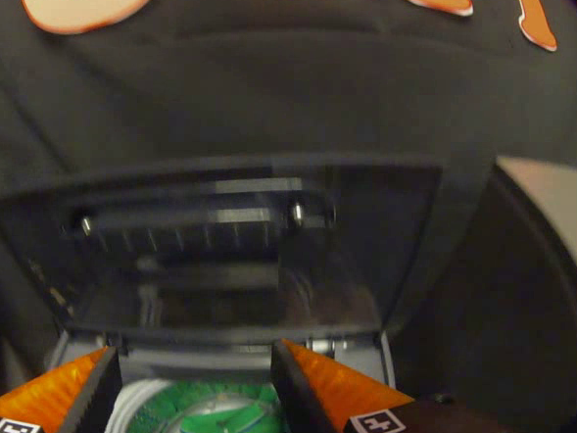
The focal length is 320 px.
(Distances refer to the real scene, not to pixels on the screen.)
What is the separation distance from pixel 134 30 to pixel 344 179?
1.427ft

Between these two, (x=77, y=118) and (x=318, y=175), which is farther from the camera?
(x=77, y=118)

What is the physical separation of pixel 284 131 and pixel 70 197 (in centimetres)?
39.8

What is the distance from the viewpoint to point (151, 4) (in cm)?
34.2

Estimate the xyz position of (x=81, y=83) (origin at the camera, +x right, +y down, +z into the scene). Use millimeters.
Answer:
(-343, -279, 421)

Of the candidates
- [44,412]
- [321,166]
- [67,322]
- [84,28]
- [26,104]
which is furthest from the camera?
[26,104]

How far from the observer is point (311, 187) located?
0.210 metres

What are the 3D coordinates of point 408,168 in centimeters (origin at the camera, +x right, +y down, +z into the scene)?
(8.8, -3.8, 21.0)

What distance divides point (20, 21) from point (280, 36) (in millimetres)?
471

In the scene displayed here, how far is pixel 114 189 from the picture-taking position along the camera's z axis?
185mm

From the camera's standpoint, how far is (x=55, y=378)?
8.4 centimetres

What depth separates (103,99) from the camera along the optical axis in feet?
1.473

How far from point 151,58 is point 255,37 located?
0.171m

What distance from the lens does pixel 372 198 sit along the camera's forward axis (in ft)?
0.729

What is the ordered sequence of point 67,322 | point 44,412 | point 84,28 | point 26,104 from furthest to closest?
point 26,104
point 84,28
point 67,322
point 44,412

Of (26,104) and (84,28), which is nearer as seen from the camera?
(84,28)

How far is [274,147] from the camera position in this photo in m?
0.537

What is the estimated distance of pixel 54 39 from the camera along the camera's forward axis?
1.139 feet

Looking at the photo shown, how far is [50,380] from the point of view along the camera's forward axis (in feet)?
0.269

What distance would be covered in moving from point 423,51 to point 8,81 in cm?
77.5

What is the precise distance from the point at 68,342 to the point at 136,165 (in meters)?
0.396

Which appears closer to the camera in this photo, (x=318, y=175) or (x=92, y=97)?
(x=318, y=175)

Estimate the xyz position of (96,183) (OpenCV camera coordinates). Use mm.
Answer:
(-125, -26, 179)
